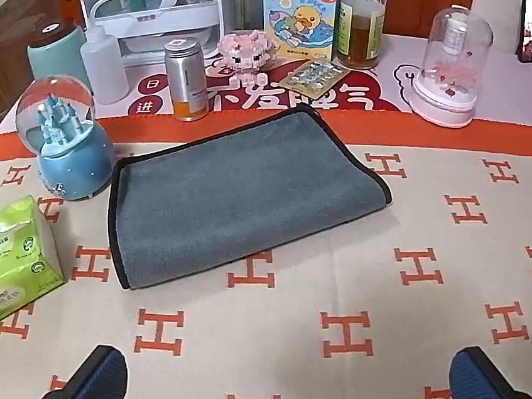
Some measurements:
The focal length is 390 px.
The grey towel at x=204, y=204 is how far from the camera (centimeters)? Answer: Approximately 42.0cm.
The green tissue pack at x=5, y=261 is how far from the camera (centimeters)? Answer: Approximately 31.2cm.
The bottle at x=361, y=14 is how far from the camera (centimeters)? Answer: Approximately 52.5cm.
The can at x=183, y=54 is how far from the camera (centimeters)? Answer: Approximately 44.1cm.
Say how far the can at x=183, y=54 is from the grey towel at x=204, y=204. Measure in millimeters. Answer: Approximately 202mm.
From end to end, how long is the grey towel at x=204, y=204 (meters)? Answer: Approximately 0.294m.
